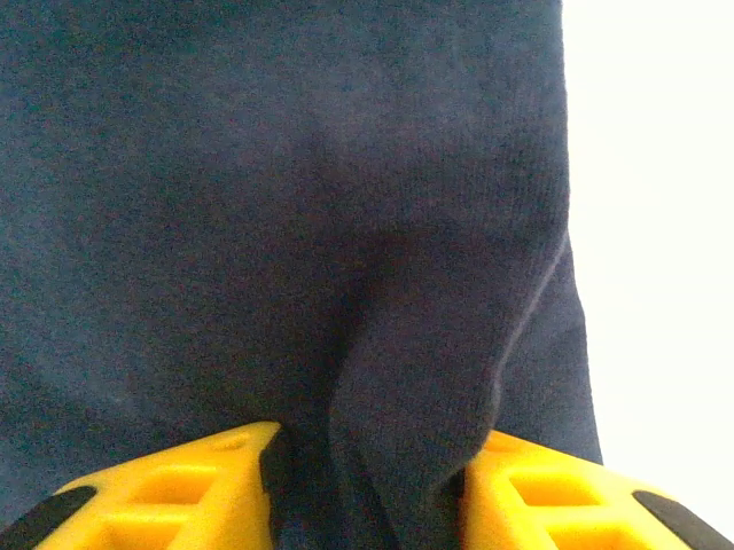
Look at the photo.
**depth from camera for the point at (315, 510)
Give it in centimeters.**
Close to 9.5 centimeters.

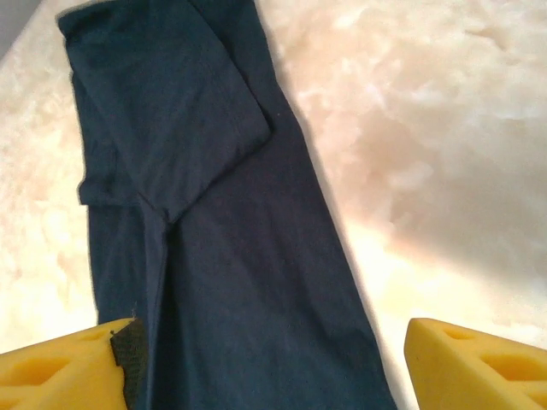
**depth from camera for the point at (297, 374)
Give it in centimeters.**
Close to 18.6 centimeters.

